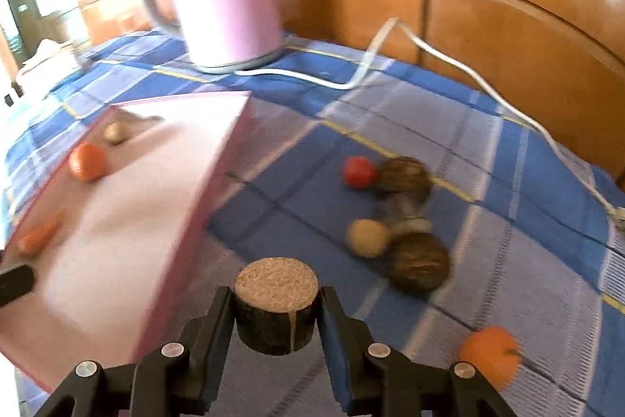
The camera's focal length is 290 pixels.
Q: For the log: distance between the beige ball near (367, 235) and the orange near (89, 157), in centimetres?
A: 25.7 cm
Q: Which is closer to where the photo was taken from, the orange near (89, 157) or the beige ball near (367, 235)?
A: the beige ball
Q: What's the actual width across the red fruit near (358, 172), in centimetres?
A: 2.7 cm
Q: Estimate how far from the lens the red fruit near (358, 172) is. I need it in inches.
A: 8.5 in
